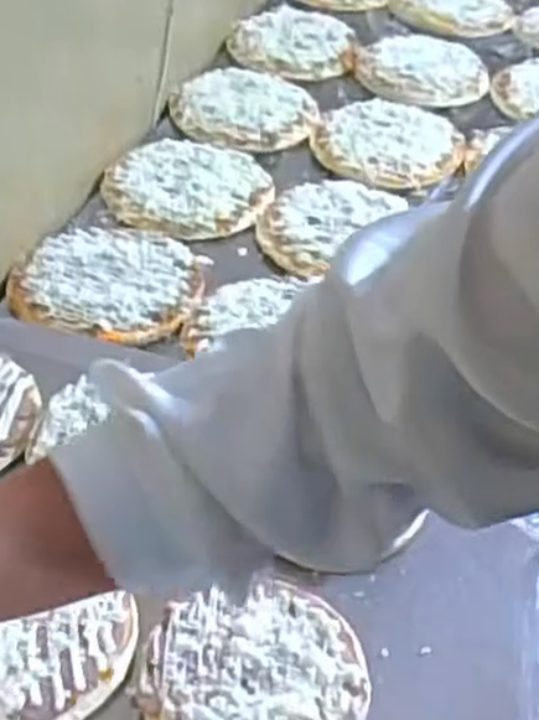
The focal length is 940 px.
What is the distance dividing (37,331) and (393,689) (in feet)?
1.679

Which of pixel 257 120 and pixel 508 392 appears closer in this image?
pixel 508 392

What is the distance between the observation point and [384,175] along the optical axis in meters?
1.292

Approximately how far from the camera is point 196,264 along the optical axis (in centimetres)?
109.9

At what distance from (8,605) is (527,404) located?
0.714ft

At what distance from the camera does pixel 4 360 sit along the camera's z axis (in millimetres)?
818

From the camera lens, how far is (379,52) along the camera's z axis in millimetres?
1563

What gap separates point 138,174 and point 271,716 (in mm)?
792

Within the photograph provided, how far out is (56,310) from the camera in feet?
3.280

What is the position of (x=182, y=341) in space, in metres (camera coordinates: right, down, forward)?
(-0.091, -0.019, 0.996)

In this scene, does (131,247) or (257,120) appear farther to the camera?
(257,120)

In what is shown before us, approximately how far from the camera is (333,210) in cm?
117.8

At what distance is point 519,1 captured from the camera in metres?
1.839

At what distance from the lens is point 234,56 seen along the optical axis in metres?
1.553

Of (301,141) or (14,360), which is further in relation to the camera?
(301,141)

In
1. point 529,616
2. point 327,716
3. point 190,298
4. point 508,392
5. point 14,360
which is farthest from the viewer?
point 190,298

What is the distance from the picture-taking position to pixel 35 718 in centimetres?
58.1

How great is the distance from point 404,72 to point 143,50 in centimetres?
41.1

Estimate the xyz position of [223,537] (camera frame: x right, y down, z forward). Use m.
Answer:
(-0.019, 0.073, 0.382)

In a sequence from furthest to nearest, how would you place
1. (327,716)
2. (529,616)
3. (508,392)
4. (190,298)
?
(190,298) → (529,616) → (327,716) → (508,392)

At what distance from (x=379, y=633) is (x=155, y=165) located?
752mm

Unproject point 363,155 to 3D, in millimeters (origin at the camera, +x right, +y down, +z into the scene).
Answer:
(129, -278, 1312)

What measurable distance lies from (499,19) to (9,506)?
1622 millimetres
